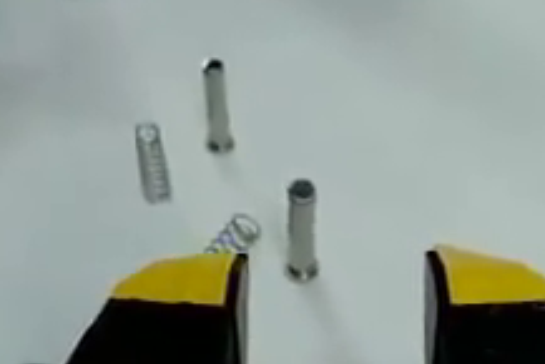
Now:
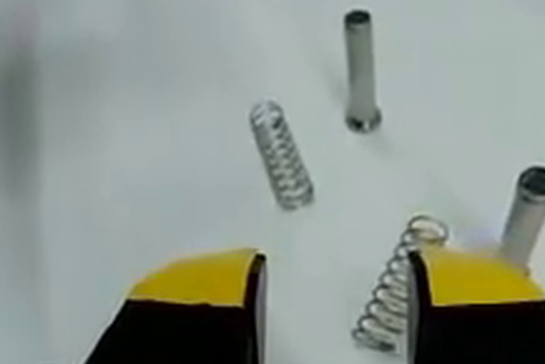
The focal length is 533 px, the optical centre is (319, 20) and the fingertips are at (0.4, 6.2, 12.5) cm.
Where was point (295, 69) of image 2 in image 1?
[179, 103]
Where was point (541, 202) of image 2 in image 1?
[304, 208]
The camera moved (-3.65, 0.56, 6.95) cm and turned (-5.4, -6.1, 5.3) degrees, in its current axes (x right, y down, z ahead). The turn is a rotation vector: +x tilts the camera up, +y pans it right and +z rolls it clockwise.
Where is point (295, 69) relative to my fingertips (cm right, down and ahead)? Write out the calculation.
In image 1: (179, 103)
Lens distortion: too large to triangulate
Estimated depth: about 28.0 cm
Right of the camera = (x - centre x) * depth / focal length = (295 - 319) * 28.0 / 533 = -1.3 cm
Down from the camera = (y - centre y) * depth / focal length = (69 - 20) * 28.0 / 533 = 2.6 cm
Offset = (right, down, depth) - fingertips = (-1.3, 2.6, 28.0) - (0.4, 6.2, 12.5) = (-1.7, -3.6, 15.5) cm
Is that point where the fingertips would close? no
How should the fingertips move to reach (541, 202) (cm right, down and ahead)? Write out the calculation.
In image 1: (304, 208)
Lens distortion: too large to triangulate
Estimated depth: about 13.5 cm
Right of the camera: about 6.3 cm
Down from the camera: about 5.1 cm
Offset = (right, down, depth) - fingertips = (6.3, 5.1, 13.5) - (0.4, 6.2, 12.5) = (5.9, -1.1, 1.0) cm
Is that point where the fingertips would close? no
